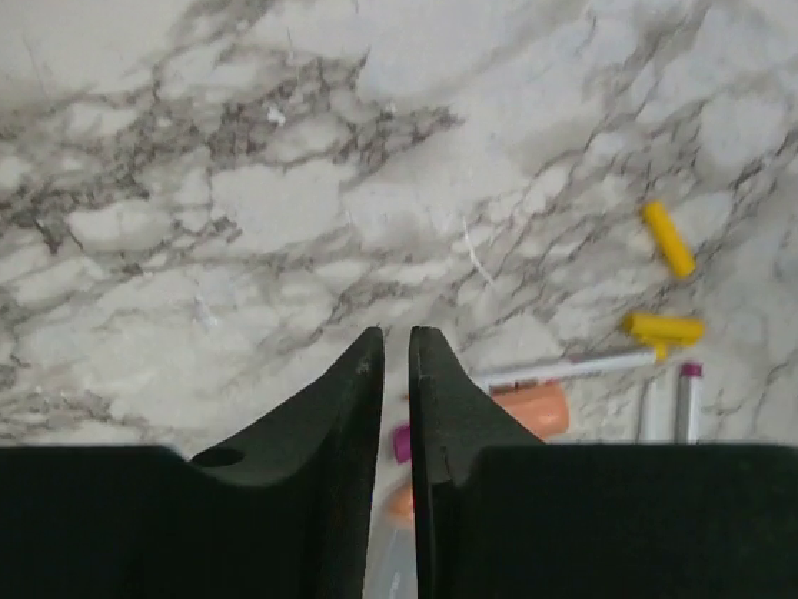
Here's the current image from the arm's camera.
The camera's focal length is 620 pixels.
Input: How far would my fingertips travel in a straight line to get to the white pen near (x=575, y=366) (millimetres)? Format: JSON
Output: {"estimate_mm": 171}
